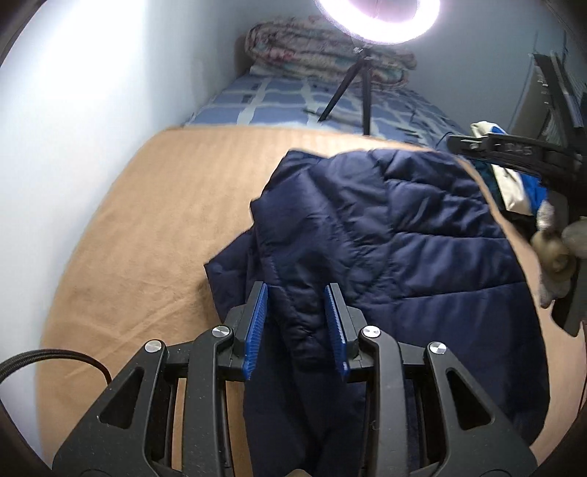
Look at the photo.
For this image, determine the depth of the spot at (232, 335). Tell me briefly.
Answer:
0.073 m, roughly.
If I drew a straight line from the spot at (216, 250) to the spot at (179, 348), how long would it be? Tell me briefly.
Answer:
About 0.146 m.
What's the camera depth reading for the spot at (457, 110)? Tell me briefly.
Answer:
The spot at (457, 110) sits about 1.164 m away.
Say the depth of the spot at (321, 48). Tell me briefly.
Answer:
0.685 m, roughly.
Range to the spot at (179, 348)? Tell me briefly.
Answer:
The depth is 0.069 m.
